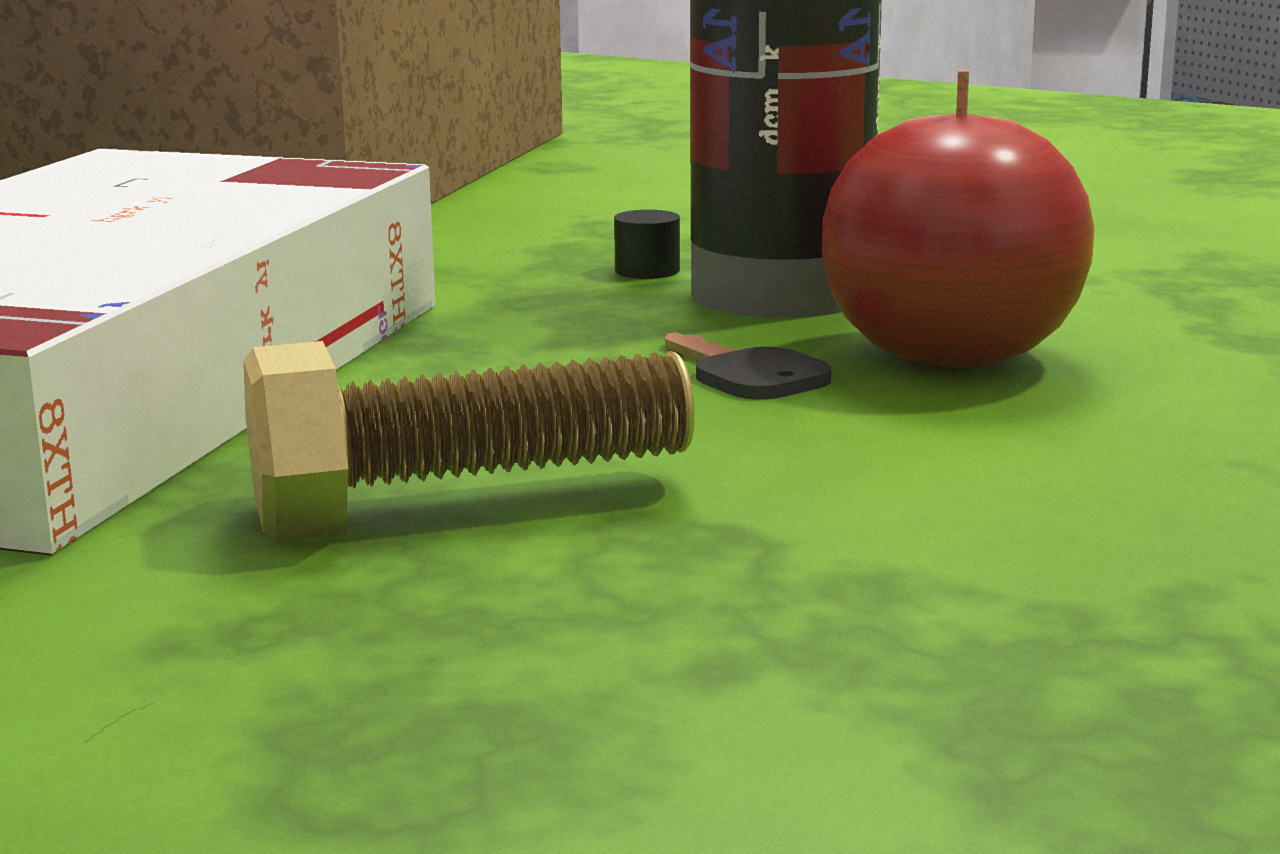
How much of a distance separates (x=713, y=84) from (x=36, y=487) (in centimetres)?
20.7

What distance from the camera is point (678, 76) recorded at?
2.858 feet

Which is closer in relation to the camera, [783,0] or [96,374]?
[96,374]

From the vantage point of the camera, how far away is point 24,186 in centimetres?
45.2

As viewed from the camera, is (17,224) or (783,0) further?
(783,0)

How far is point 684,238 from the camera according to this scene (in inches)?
21.96

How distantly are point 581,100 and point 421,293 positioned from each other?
349 mm

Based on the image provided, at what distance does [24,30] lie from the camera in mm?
558

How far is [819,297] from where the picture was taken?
1.552ft

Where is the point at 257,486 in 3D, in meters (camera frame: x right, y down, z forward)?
(-0.069, 0.011, 0.338)

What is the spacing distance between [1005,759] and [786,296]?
22.8 cm

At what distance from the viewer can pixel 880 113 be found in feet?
2.52

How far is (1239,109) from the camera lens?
767 mm

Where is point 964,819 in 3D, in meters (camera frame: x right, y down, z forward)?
(0.042, 0.051, 0.243)

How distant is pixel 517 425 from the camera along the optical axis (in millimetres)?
344

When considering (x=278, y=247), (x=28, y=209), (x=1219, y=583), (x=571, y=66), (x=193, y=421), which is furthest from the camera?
(x=571, y=66)

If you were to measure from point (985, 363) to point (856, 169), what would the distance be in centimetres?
5.2
